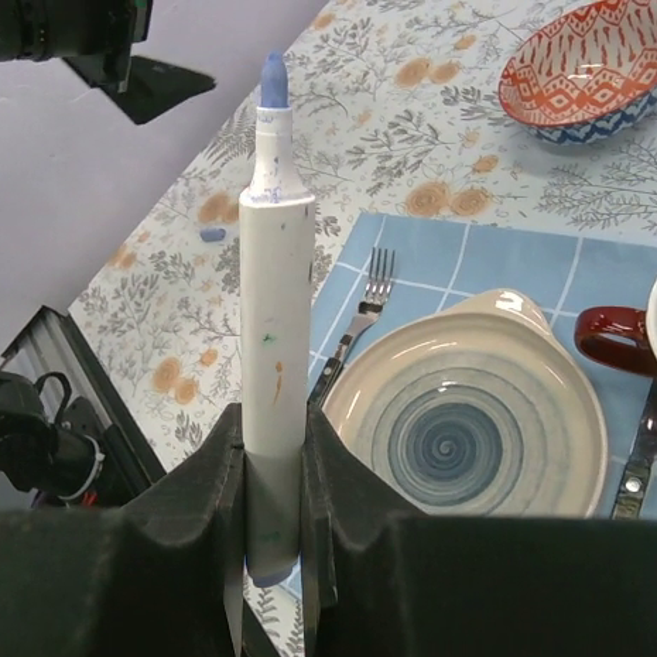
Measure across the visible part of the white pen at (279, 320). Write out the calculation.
Real size: about 1.2 cm
Edges: (240, 320), (310, 320)
Apparent size = 310 - 240 = 70 px
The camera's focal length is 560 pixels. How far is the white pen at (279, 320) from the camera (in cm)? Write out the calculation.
Depth = focal length * real size / apparent size = 560 * 1.2 / 70 = 9.6 cm
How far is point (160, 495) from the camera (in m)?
0.086
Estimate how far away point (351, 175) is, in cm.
55.0
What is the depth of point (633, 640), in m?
0.030
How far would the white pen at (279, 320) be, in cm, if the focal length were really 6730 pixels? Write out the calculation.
Depth = focal length * real size / apparent size = 6730 * 1.2 / 70 = 115.4 cm
